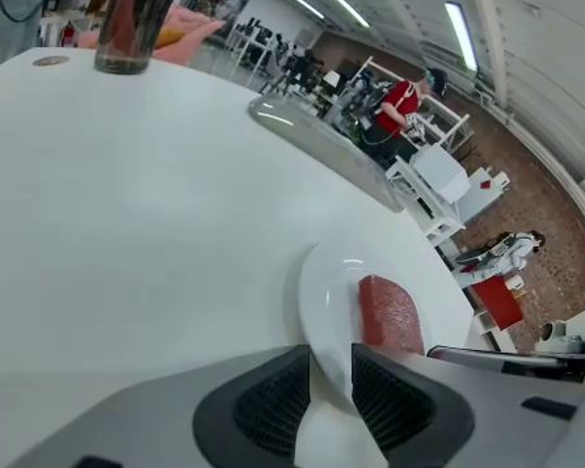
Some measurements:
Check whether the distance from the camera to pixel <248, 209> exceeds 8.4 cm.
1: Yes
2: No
1
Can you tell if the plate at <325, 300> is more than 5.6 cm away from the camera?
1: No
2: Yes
2
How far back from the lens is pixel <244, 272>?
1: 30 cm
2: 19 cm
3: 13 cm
3
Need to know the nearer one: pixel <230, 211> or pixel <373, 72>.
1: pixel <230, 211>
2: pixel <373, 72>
1
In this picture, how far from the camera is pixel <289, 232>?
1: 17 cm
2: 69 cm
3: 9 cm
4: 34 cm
1
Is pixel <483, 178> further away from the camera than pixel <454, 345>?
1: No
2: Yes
2
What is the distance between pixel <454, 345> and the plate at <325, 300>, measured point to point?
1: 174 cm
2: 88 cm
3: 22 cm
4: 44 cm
3
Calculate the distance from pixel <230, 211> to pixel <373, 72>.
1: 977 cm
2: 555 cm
2
